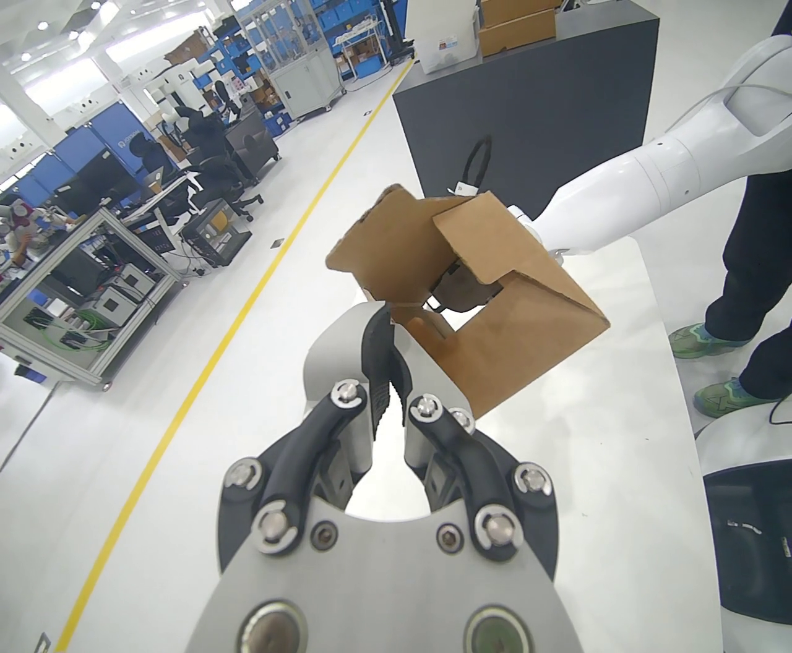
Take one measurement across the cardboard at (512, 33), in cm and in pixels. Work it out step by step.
Physical span ~ 20.3 cm
Edges: (480, 43), (554, 22)
Span in pixels = sqrt((554 - 480)**2 + (43 - 22)**2) = 77 px
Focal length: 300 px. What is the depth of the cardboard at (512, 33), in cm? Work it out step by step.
Distance from the camera = focal length * physical span / span in pixels = 300 * 20.3 / 77 = 79.1 cm
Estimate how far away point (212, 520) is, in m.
1.278
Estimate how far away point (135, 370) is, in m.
2.265
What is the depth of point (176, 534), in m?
1.300
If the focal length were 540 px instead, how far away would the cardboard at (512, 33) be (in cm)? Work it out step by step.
Distance from the camera = focal length * physical span / span in pixels = 540 * 20.3 / 77 = 142.4 cm
